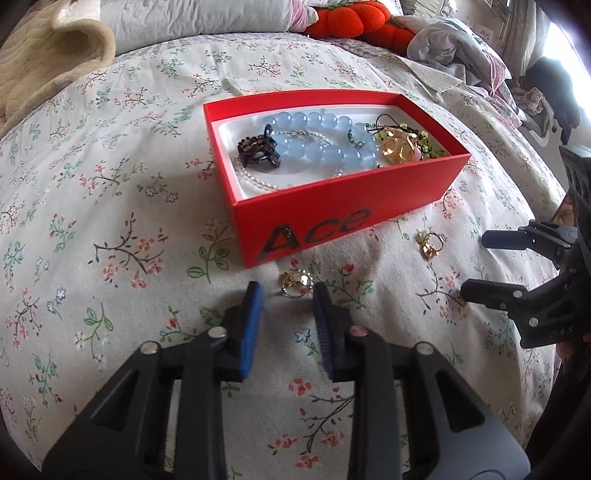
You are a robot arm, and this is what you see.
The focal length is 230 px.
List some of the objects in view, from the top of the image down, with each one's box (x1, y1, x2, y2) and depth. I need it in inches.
1. red box: [204, 89, 470, 268], 3.9 in
2. light blue bead bracelet: [262, 112, 380, 169], 5.5 in
3. black hair claw clip: [238, 124, 280, 168], 4.5 in
4. gold ring: [419, 232, 444, 259], 5.7 in
5. gold ring: [280, 269, 314, 298], 5.0 in

